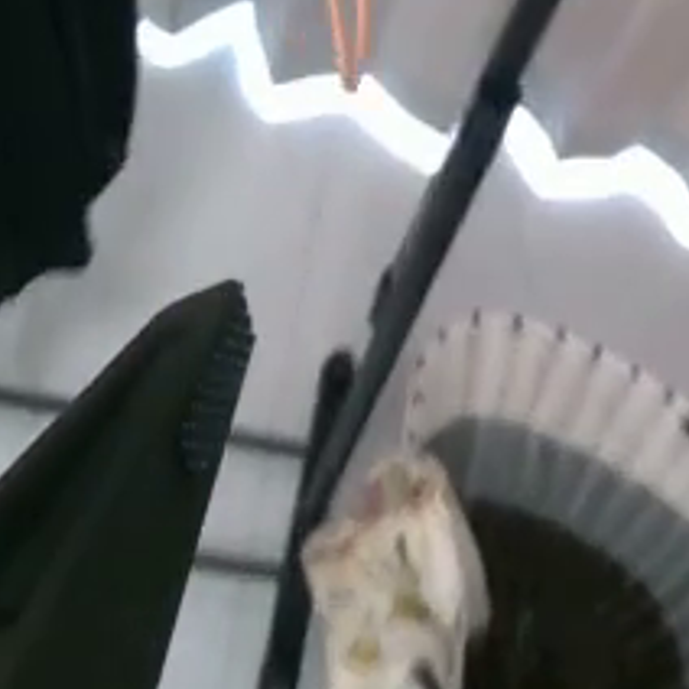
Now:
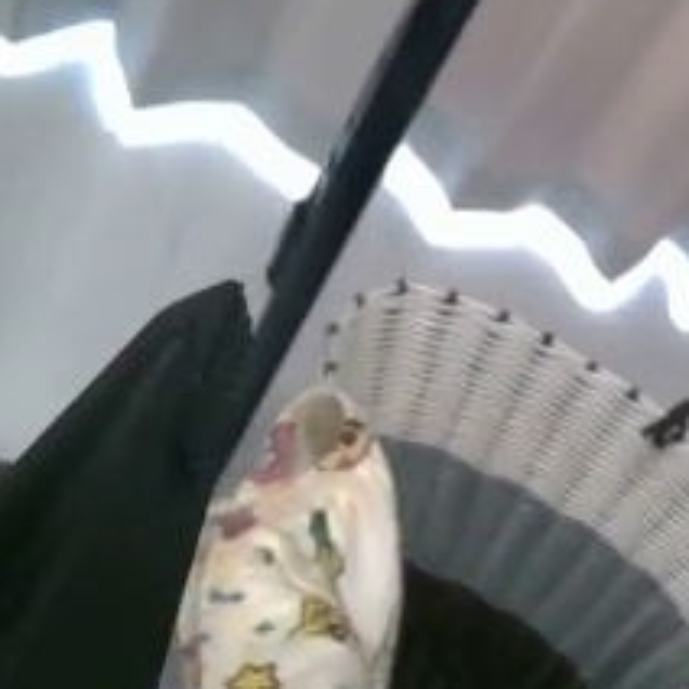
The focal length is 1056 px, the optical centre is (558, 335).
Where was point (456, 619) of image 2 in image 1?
[553, 546]
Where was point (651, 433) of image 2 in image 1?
[686, 428]
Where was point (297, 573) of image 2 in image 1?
[388, 578]
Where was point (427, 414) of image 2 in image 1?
[509, 404]
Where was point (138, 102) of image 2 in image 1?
[276, 79]
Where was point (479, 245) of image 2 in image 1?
[583, 195]
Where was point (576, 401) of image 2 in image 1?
[626, 399]
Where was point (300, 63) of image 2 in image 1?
[411, 44]
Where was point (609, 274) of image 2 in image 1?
out of view
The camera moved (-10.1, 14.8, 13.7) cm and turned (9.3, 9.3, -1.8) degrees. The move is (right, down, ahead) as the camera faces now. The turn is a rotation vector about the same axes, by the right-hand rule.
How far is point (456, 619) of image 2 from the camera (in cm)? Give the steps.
In image 1: (553, 546)
Lens distortion: small
Corrected for the turn = (553, 546) rotated by (-9.3, -9.3, 1.8) degrees = (365, 734)
Disparity in y = 734 - 619 = 115 px
Pixels from centre = 734 - 335 = 399 px
Depth = (focal length * move down - pixels from centre * move ahead) / disparity = (1056 * 14.8 - 399 * 13.7) / 115 = (15628.8 - 5466.3) / 115 = 10162.5 / 115 = 88.4 cm
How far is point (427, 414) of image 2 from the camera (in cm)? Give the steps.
In image 1: (509, 404)
Lens distortion: small
Corrected for the turn = (509, 404) rotated by (-9.3, -9.3, 1.8) degrees = (326, 579)
Disparity in y = 579 - 414 = 165 px
Pixels from centre = 579 - 335 = 244 px
Depth = (focal length * move down - pixels from centre * move ahead) / disparity = (1056 * 14.8 - 244 * 13.7) / 165 = (15628.8 - 3342.8) / 165 = 12286 / 165 = 74.5 cm
